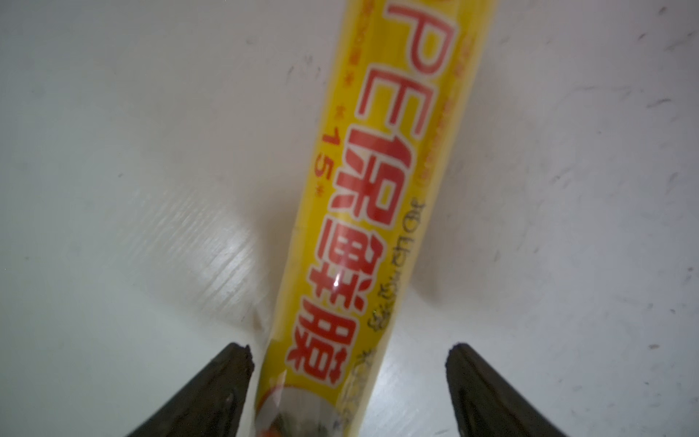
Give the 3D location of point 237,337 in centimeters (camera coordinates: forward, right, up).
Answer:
(10.4, -4.7, -4.8)

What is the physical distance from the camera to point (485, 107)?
94mm

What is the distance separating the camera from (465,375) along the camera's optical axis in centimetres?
8.5

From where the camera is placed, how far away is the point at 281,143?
0.091 m

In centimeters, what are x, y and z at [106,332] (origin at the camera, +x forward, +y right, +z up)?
(10.0, -9.9, -4.4)

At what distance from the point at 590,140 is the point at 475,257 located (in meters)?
0.065

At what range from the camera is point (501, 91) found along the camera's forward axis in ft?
0.307

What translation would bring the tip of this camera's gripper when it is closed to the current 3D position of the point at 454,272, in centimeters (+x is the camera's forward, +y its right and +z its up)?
(1.2, 4.7, 2.7)

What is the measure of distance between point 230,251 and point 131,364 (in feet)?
0.214

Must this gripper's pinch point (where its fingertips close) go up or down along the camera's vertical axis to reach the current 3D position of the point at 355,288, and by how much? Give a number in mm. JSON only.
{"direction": "up", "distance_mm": 34}

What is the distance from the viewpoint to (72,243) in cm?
9.1

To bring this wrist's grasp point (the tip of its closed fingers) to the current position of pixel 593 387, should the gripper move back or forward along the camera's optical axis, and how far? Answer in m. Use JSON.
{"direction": "forward", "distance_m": 0.033}

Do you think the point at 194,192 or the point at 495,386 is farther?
the point at 194,192

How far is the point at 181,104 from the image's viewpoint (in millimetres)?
85

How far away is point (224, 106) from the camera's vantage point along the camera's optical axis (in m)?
0.087

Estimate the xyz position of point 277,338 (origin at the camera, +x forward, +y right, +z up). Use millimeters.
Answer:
(67, -19, -31)

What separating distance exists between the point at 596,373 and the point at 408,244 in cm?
14.8

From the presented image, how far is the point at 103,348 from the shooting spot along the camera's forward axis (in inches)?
3.98

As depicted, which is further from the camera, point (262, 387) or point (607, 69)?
point (607, 69)

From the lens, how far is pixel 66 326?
0.320 ft

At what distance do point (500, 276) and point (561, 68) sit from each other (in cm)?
8.2

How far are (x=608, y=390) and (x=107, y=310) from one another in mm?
243

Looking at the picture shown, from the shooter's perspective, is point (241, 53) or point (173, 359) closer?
point (241, 53)

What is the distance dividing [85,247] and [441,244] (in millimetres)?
140

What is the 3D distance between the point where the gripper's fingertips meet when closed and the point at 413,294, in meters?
0.036
